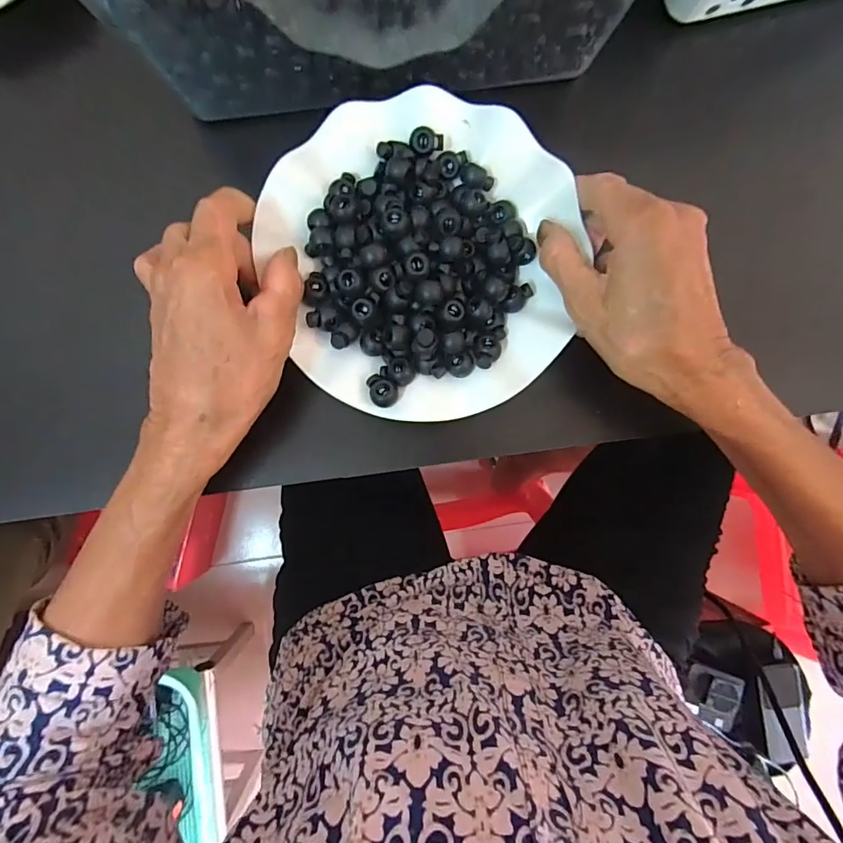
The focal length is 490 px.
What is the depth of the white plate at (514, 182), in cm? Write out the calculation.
Opposite edges: (251, 248), (592, 248)
True size ≈ 19.2 cm
Size in pixels = 592 − 251 = 341 px
Depth = focal length × true size ÷ size in pixels = 490 × 19.2 ÷ 341 = 27.6 cm
